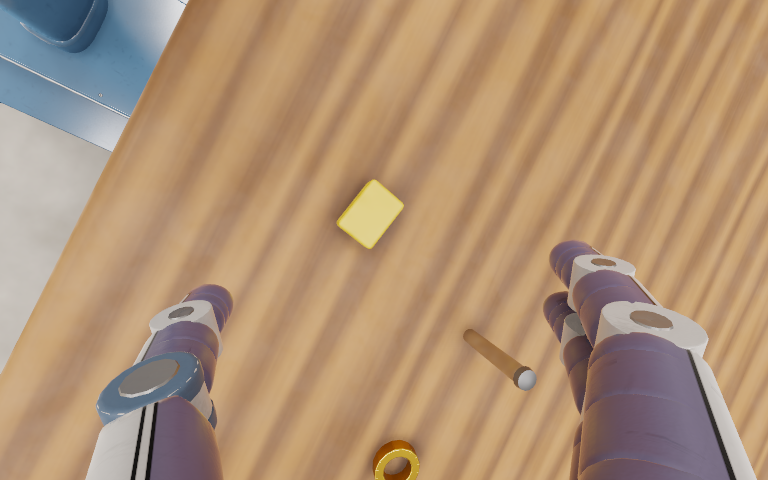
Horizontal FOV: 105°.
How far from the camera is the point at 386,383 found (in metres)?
0.32

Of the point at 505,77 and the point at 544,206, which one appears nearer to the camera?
the point at 505,77

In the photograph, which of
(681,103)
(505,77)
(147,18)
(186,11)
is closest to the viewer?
(186,11)

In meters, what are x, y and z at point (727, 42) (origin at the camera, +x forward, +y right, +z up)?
(0.393, 0.452, 0.260)

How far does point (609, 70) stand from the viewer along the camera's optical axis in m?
0.35

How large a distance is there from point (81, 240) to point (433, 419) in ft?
1.25

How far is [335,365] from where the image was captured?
1.007 feet

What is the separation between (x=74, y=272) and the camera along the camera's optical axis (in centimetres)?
24.9

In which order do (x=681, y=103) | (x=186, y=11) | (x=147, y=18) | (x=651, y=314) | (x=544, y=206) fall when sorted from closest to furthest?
(x=651, y=314)
(x=186, y=11)
(x=544, y=206)
(x=681, y=103)
(x=147, y=18)

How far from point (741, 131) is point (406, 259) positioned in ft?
1.67

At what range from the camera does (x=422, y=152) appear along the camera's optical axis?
0.31m

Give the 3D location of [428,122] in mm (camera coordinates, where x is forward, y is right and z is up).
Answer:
(309, 46, 121)

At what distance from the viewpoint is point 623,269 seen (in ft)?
0.30

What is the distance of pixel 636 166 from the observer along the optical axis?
14.77 inches

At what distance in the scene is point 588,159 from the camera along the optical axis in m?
0.36

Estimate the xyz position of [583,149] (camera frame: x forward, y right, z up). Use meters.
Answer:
(0.355, 0.237, 0.108)

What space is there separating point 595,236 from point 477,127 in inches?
8.06

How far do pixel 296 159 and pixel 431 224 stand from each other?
0.494 ft

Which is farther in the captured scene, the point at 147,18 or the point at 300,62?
the point at 147,18

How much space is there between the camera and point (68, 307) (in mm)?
250

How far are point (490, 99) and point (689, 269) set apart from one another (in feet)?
1.22

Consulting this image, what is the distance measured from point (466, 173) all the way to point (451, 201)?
0.114 ft

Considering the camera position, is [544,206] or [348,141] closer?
[348,141]
